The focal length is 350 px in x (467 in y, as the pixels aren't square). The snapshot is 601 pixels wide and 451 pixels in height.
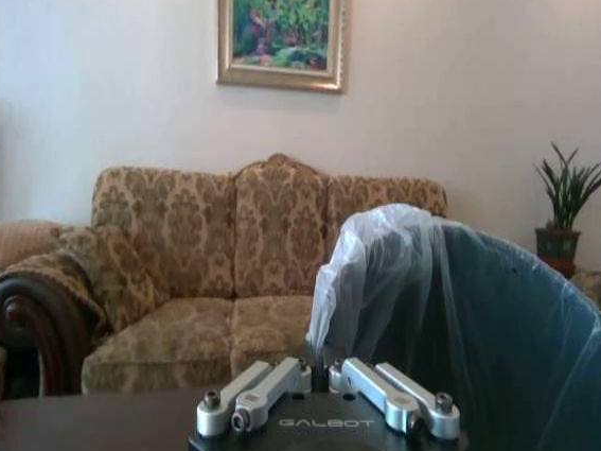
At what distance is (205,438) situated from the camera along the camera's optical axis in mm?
127

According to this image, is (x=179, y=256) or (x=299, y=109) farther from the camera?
(x=299, y=109)

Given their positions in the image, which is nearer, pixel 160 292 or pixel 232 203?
pixel 160 292

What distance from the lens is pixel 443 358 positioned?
0.865 ft

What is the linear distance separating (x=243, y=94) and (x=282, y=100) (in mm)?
243

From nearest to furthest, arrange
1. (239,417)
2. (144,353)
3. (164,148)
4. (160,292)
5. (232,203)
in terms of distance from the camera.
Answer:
(239,417), (144,353), (160,292), (232,203), (164,148)

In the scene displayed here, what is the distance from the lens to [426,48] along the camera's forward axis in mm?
2299

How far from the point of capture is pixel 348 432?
0.128 metres

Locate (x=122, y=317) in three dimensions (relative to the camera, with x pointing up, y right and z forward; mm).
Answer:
(-275, -711, 1345)

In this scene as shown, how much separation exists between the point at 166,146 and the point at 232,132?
39.7cm

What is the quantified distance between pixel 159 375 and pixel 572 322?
1253 millimetres

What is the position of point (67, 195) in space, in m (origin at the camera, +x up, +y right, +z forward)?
(0.131, -1.369, 1.986)

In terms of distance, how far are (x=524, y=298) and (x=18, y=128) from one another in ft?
8.125

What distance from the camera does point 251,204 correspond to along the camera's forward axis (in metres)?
1.896

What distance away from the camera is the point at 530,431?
243mm

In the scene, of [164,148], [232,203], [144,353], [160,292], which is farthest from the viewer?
[164,148]

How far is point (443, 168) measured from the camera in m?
2.369

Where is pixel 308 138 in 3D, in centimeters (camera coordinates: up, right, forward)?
(41.7, 4.8, 221.0)

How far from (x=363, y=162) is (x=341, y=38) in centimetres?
59.4

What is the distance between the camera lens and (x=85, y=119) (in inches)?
77.93

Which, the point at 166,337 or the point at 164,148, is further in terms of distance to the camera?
the point at 164,148

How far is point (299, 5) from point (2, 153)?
183.1cm

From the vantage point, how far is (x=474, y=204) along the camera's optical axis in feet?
7.952
